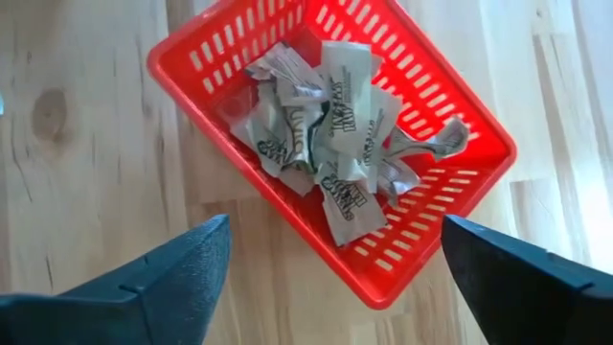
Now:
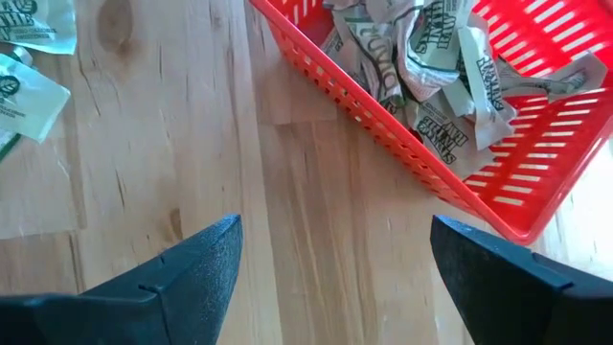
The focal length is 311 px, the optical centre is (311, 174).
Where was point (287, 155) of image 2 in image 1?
hidden
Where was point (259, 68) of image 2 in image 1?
[187, 152]
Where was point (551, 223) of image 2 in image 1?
hidden
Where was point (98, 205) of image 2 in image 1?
[25, 288]
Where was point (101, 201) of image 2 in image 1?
[28, 284]
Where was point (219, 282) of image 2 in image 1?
on the gripper
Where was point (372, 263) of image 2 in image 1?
[293, 327]
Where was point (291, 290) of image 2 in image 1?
out of view
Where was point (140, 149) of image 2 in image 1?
[71, 231]
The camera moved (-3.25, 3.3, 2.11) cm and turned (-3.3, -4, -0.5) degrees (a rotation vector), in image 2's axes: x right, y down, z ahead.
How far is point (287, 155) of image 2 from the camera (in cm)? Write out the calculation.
In image 1: hidden, so can't triangulate
Depth by eye: about 16.7 cm
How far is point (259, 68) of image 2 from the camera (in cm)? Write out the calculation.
In image 1: (187, 152)
Lens distortion: small
Corrected for the turn = (187, 152) rotated by (3.3, 4, 0.5) degrees = (211, 134)
Parallax in y = 134 - 68 = 66 px
Pixels from centre = 134 - 174 = -40 px
Depth = (focal length * move down - pixels from centre * move ahead) / parallax = (311 * 3.3 - (-40) * 2.11) / 66 = (1026.3 - (-84.4)) / 66 = 1110.7 / 66 = 16.8 cm
